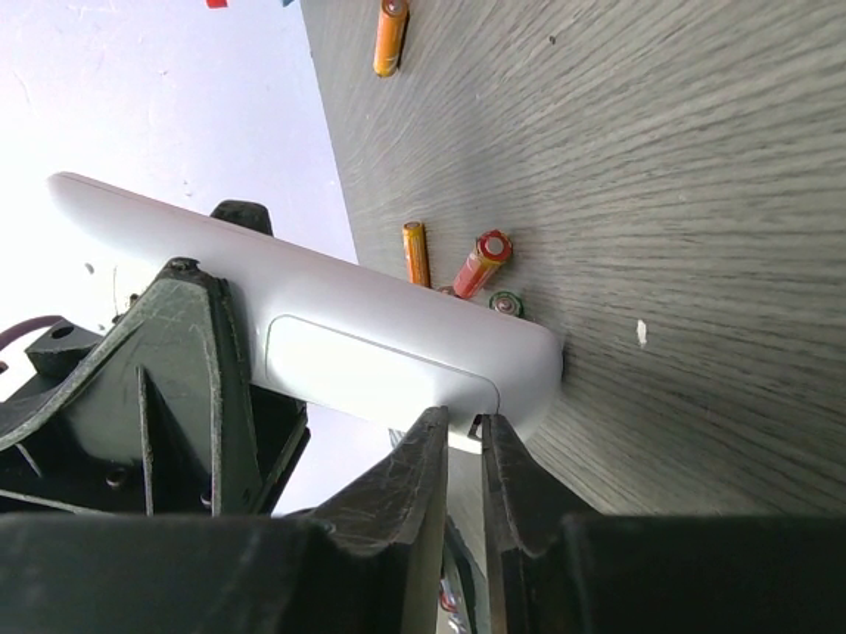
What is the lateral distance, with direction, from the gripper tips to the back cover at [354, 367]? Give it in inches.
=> Lining my fingers up with the back cover at [354, 367] takes a sideways move of 1.1in to the left.
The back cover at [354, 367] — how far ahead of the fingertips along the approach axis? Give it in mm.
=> The gripper's remaining advance to be level with the back cover at [354, 367] is 9mm.
